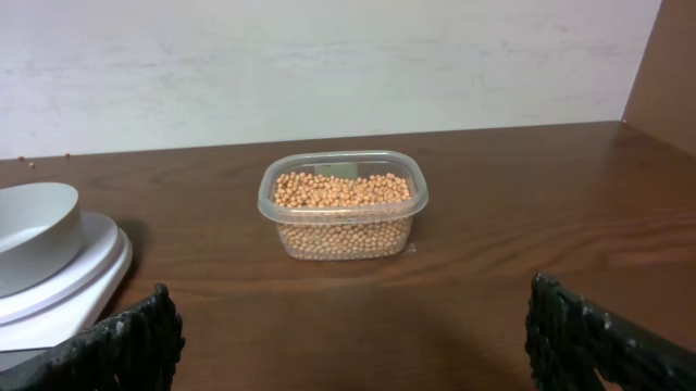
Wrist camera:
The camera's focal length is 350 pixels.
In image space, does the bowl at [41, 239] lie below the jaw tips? No.
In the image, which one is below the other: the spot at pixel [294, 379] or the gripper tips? The spot at pixel [294, 379] appears below the gripper tips in the image.
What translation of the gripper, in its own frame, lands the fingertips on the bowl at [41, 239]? In the end effector's own frame, reaching the bowl at [41, 239] takes a move of 0.233 m to the left, 0.072 m down and 0.155 m forward.
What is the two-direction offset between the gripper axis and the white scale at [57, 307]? It's 0.234 m to the left and 0.131 m down in the gripper's frame.
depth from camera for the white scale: 0.283 m, roughly.
